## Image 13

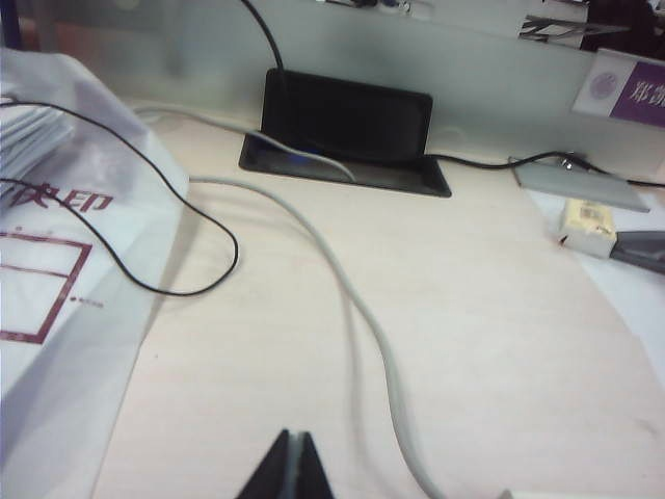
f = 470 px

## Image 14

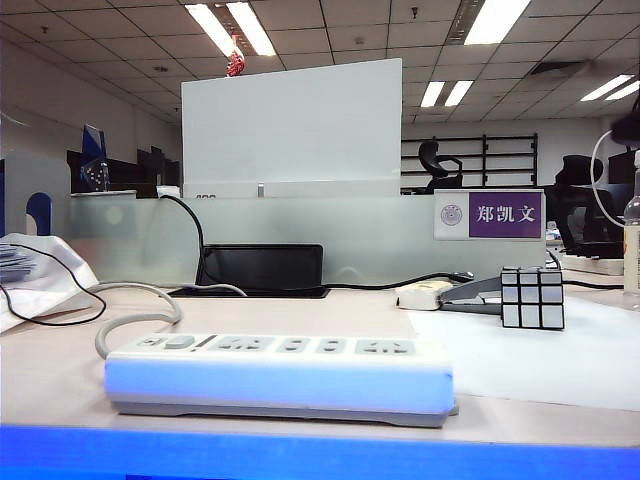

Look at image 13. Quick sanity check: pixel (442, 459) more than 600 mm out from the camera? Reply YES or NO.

NO

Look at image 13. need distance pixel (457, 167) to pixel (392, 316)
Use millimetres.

342 mm

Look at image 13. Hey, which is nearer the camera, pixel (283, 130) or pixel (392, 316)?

pixel (392, 316)

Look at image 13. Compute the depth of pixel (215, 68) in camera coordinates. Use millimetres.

637 mm

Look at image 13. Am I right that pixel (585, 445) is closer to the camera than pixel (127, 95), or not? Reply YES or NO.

YES

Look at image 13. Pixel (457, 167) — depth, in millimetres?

667 mm

